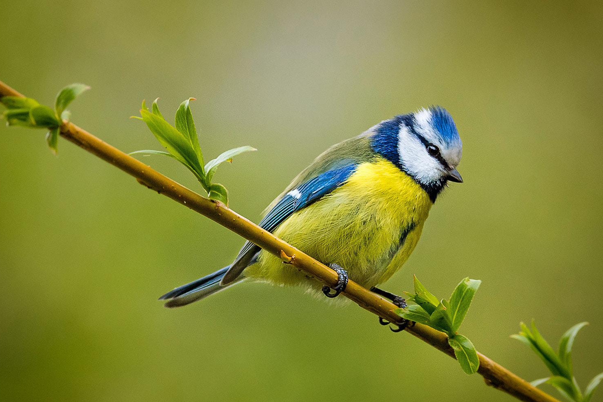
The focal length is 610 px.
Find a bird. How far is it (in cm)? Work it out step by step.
Location: (353, 209)
Opposite edges: (166, 306), (458, 136)
Size in the image = √((458 − 166)² + (306 − 136)²) = 338 px
Actual size ≈ 11.6 cm
Depth = focal length × actual size / size in the image = 610 × 11.6 / 338 = 20.9 cm
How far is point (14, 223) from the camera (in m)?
0.30
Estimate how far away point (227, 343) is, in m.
0.30
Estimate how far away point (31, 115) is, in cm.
13.0
